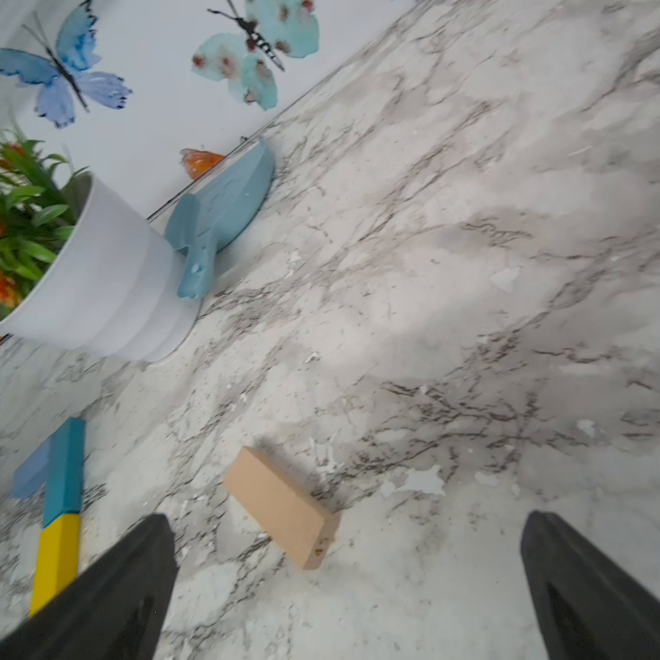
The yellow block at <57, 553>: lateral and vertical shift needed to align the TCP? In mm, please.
220 mm left, then 185 mm down
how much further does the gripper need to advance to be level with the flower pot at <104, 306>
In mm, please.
183 mm
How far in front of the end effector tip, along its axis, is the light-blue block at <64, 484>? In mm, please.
163 mm
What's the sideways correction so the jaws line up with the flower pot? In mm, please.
174 mm left
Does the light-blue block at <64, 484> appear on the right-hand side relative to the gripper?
No
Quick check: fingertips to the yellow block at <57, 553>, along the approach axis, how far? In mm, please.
118 mm
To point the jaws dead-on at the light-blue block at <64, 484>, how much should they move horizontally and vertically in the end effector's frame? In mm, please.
240 mm left, then 167 mm down
